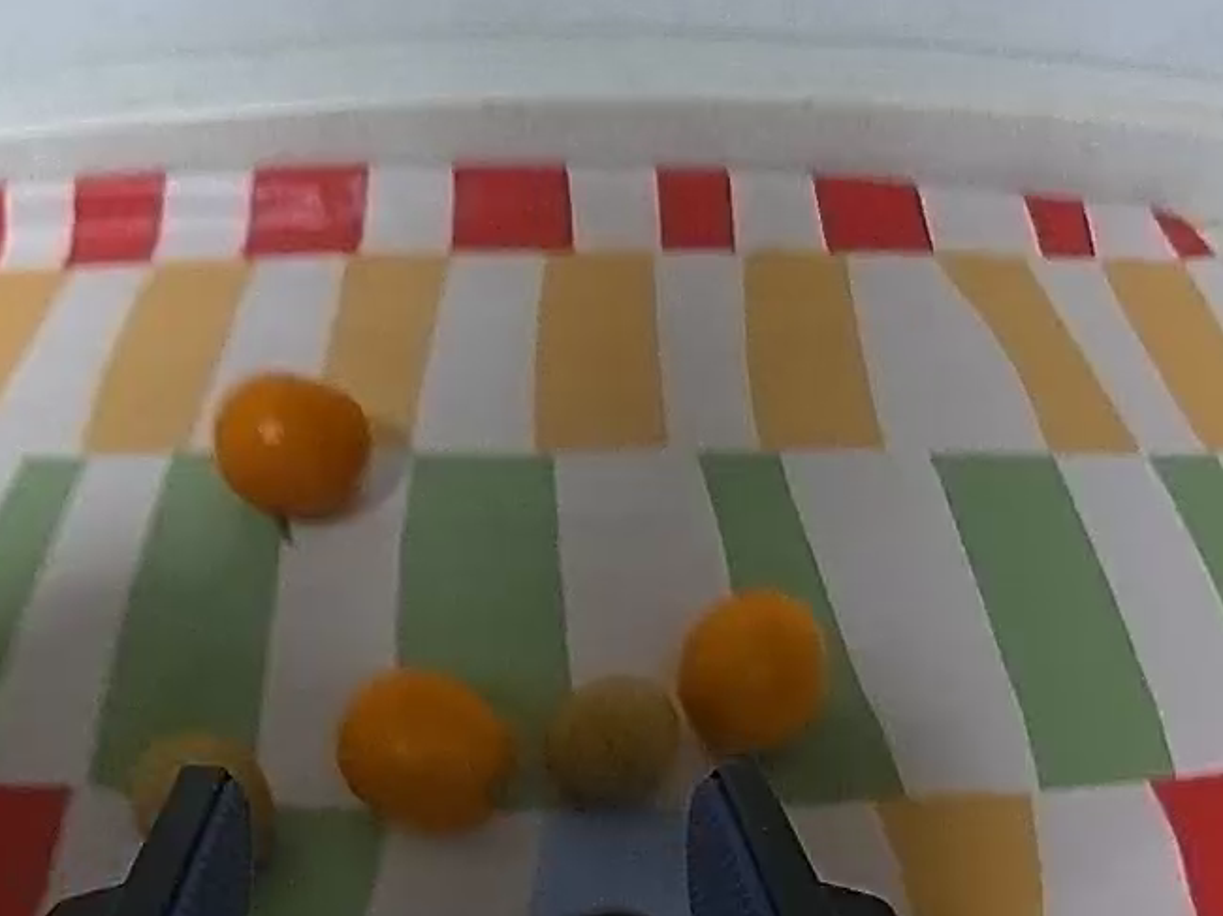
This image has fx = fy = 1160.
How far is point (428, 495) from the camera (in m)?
0.312
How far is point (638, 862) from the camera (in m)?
0.225
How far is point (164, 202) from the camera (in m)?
0.421
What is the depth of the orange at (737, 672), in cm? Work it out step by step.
Physical size ≈ 3.1 cm
Edges: (676, 678), (824, 665)
Apparent size = √((824 - 676)² + (678 - 665)²) = 149 px
Distance from the camera = focal length · physical size / apparent size = 1160 · 3.1 / 149 = 24.1 cm
